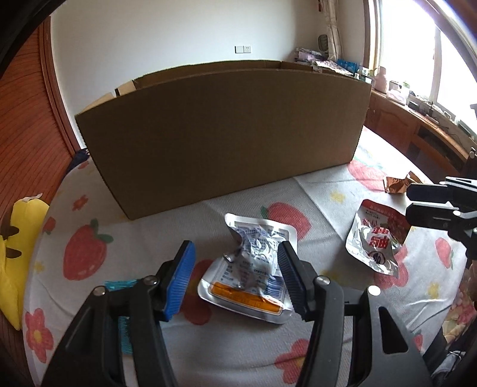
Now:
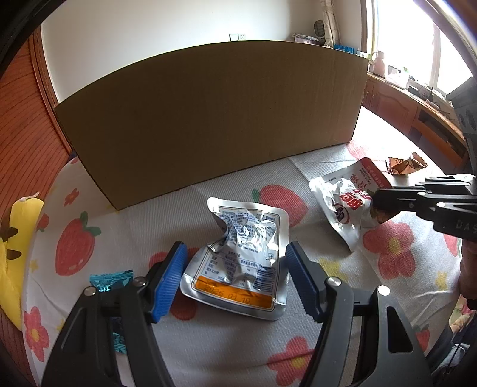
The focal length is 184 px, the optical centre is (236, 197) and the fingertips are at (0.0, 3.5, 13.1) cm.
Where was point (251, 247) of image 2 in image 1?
[263, 258]
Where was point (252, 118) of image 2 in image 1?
[263, 141]
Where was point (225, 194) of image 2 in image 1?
[235, 210]
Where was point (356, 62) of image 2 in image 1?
[359, 88]
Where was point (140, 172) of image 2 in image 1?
[156, 186]
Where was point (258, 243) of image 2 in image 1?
[269, 255]
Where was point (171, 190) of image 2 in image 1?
[184, 204]
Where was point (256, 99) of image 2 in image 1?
[267, 123]
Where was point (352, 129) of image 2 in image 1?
[353, 150]
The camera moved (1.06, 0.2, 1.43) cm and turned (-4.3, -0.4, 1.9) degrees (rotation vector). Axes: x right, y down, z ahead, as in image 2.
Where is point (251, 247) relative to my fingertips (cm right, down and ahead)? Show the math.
In image 1: (263, 258)
Lens distortion: small
Corrected for the turn = (263, 258) rotated by (4.3, 0.4, -1.9) degrees = (265, 242)
Shift in x = 265 − 251 = 14 px
Pixels from centre = 265 − 236 = 29 px
Depth = (focal length × move right − pixels from centre × move ahead) / shift = (184 × 1.06 − 29 × 1.43) / 14 = (195.04 − 41.47) / 14 = 153.57 / 14 = 11.0 cm
Right of the camera = (x − centre x) × depth / focal length = (251 − 236) × 11.0 / 184 = 0.9 cm
Down from the camera = (y − centre y) × depth / focal length = (247 − 197) × 11.0 / 184 = 3.0 cm
From the fingertips = (right, down, depth) − fingertips = (0.9, 3.0, 11.0) − (0.0, 3.5, 13.1) = (0.9, -0.5, -2.1) cm
Between the fingers? yes
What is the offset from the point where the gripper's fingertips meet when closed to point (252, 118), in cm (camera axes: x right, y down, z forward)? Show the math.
In image 1: (263, 141)
Lens distortion: too large to triangulate
Depth ≈ 14.1 cm
Right of the camera ≈ 1.3 cm
Down from the camera ≈ -6.6 cm
From the fingertips = (right, down, depth) − fingertips = (1.3, -6.6, 14.1) − (0.0, 3.5, 13.1) = (1.3, -10.1, 1.0) cm
Between the fingers? no
